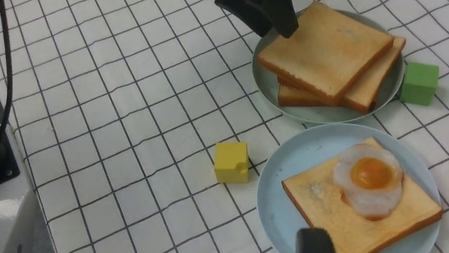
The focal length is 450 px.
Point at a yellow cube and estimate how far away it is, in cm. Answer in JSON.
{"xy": [231, 151], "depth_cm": 50.0}
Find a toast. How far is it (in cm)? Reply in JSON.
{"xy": [322, 58], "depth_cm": 53.0}
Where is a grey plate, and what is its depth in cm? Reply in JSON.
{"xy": [309, 114], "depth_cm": 55.4}
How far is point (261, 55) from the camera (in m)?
0.545
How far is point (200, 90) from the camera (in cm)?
59.3
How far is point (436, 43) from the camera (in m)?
0.595
